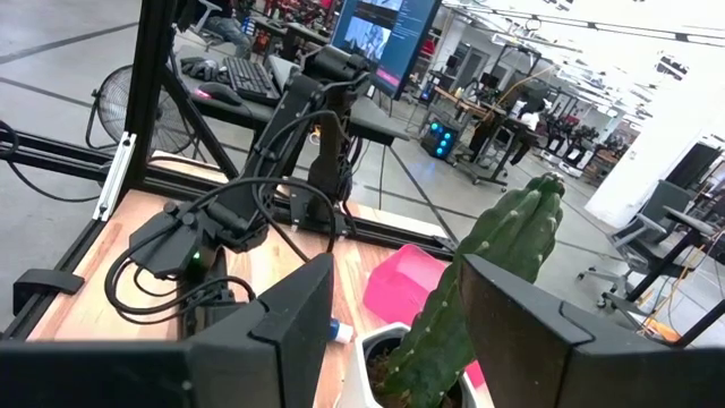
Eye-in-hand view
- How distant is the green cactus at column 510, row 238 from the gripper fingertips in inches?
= 8.4
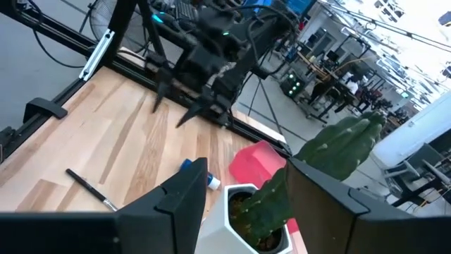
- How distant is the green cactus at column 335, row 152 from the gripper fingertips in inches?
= 8.5
